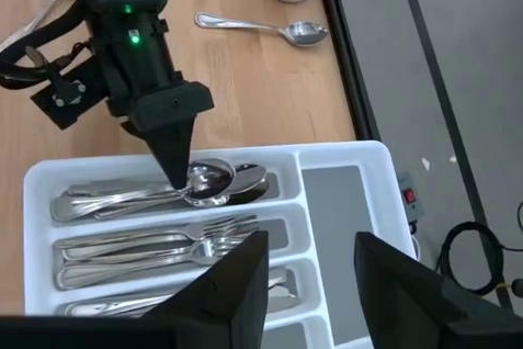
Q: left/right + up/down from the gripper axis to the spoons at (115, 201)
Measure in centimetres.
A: left: 17.7 centimetres, down: 8.7 centimetres
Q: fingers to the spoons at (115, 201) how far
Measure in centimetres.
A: about 30.5 centimetres
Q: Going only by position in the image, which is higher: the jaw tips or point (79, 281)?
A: the jaw tips
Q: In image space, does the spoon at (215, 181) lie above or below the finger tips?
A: above
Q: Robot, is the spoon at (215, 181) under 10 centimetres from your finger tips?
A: no
